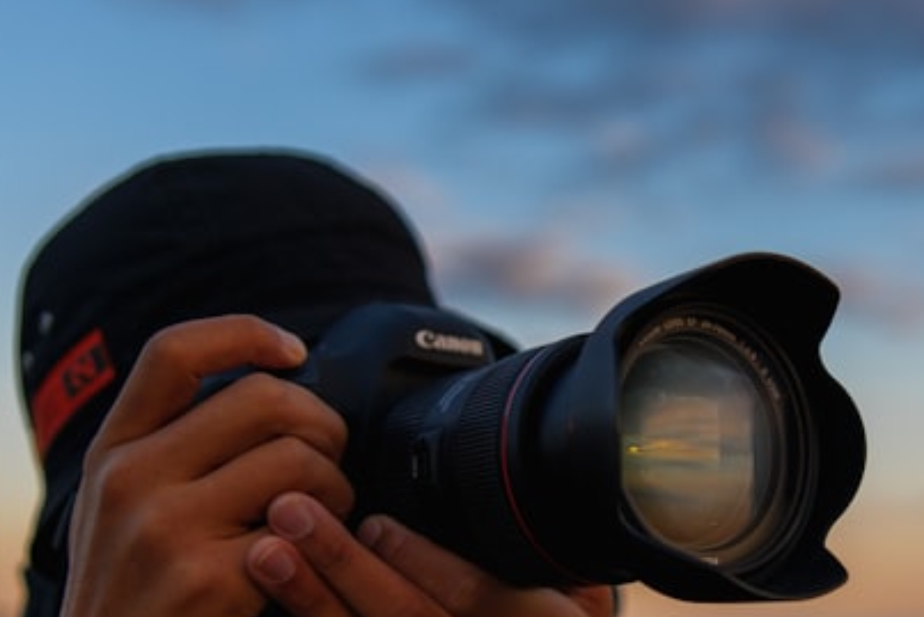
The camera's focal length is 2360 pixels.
Q1. Of the black beanie at (189, 274) and the camera lens at (700, 448), which has the smaller depth?
A1. camera lens

Q2. How far apart are the black beanie at (189, 274) and the camera lens at (700, 448) in real space, point to point (centimeters)? Number only.
A2. 23

Q3. How far into the scene is point (406, 336), counting from the camera (centimeters)? Number only.
A3. 77

Q4. Between point (271, 551) and point (271, 501), what's the distance (centimeters)? Number only.
A4. 2

